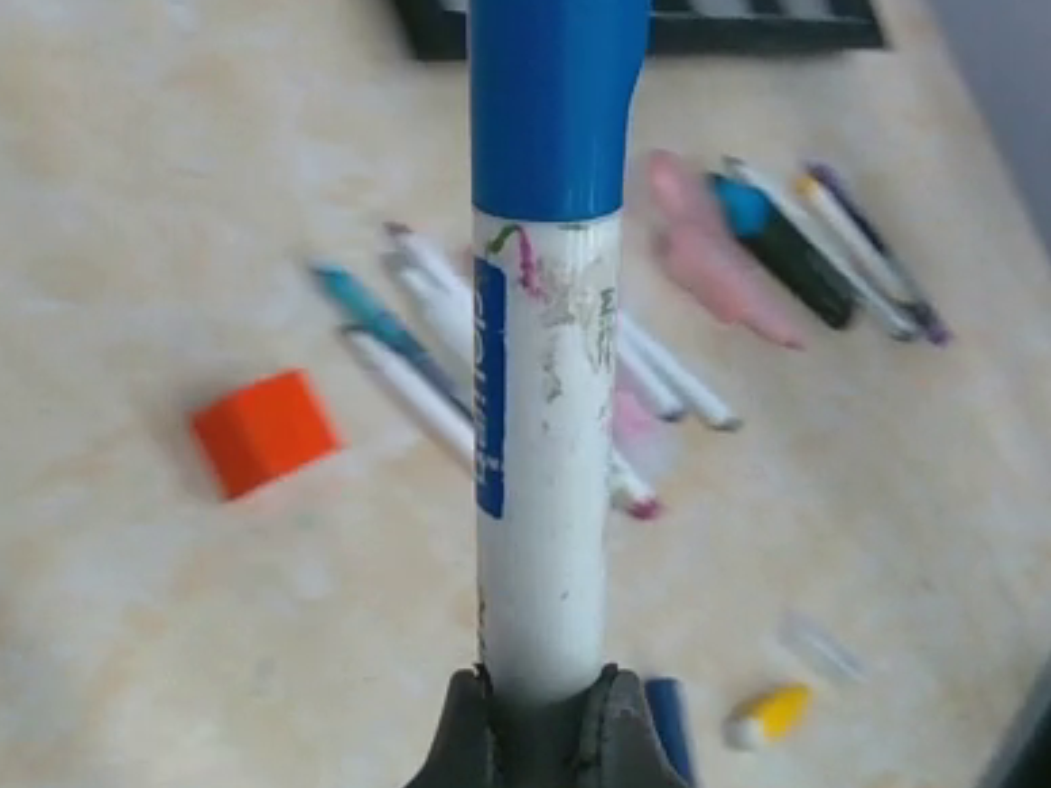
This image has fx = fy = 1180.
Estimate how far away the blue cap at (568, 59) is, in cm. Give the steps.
Real size: about 1.5 cm
Opposite edges: (469, 59), (640, 59)
Size in the image = 640 - 469 = 171 px
Distance from the camera = focal length * real size / size in the image = 1180 * 1.5 / 171 = 10.4 cm
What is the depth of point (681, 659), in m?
0.420
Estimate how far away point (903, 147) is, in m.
0.625
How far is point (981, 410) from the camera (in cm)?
61.3
